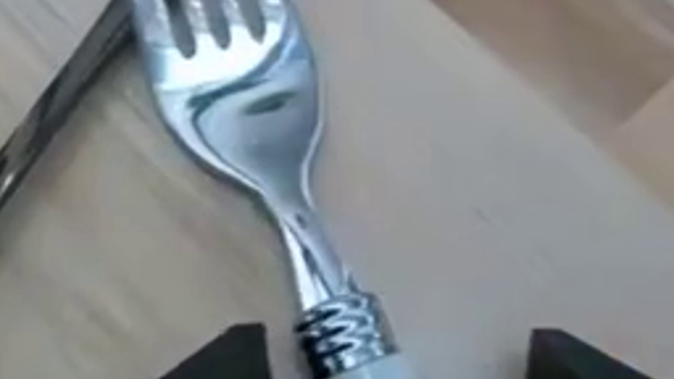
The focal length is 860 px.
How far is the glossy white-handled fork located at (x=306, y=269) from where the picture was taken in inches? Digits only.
3.9
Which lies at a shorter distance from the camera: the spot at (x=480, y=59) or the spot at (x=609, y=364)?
spot at (x=609, y=364)
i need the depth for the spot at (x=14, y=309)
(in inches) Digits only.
3.8
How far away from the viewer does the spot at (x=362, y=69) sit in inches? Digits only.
4.4
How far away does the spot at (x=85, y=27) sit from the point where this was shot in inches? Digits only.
4.4
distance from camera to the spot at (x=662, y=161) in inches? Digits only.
4.5
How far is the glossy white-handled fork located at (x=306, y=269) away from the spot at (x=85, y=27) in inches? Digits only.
1.7
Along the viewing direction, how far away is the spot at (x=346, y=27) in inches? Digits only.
4.5
